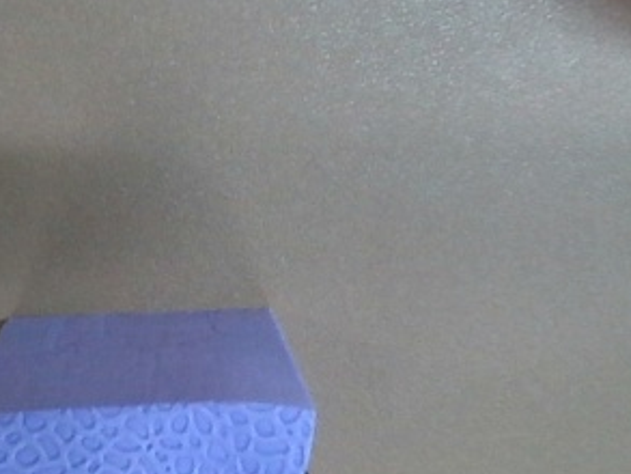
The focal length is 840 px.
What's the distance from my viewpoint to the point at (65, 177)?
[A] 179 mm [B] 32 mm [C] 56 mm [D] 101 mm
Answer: A
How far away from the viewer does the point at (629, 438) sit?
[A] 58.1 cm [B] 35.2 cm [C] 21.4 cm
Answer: C
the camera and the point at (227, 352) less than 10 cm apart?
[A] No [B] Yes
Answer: A
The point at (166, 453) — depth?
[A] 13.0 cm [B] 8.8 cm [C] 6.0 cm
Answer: A
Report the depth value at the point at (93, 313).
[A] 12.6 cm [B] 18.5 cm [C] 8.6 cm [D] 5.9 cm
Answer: B
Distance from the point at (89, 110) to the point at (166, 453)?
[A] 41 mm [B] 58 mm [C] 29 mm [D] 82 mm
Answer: D
